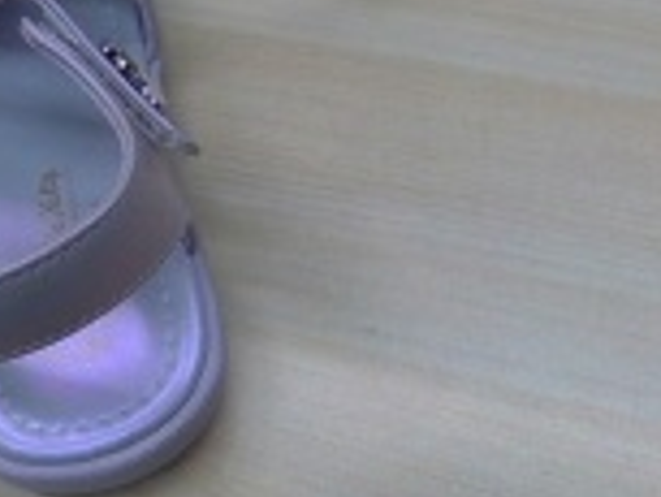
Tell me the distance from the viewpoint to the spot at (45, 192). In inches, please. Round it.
approximately 8 in

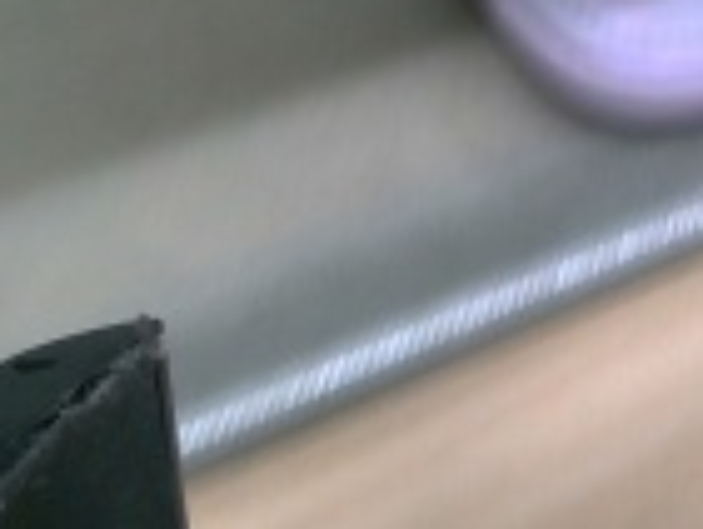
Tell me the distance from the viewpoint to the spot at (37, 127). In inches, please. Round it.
approximately 8 in

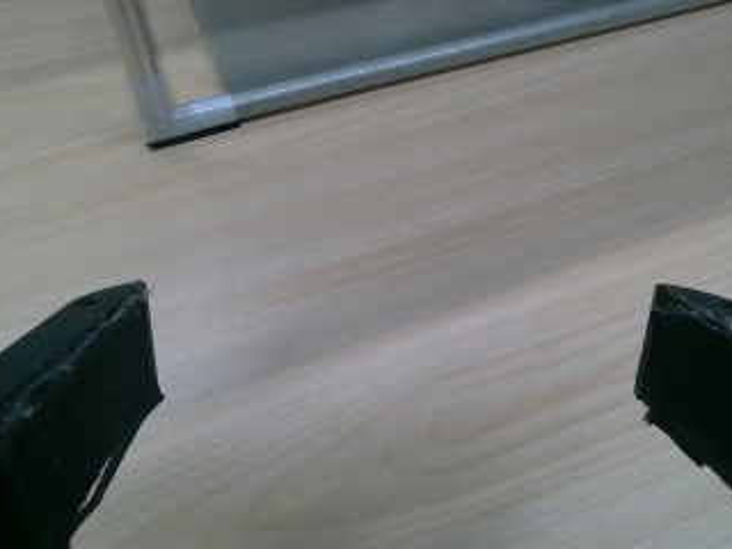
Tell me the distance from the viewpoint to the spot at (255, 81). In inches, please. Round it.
approximately 9 in

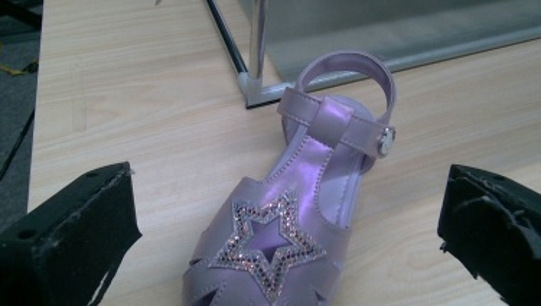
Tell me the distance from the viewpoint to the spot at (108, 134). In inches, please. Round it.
approximately 9 in

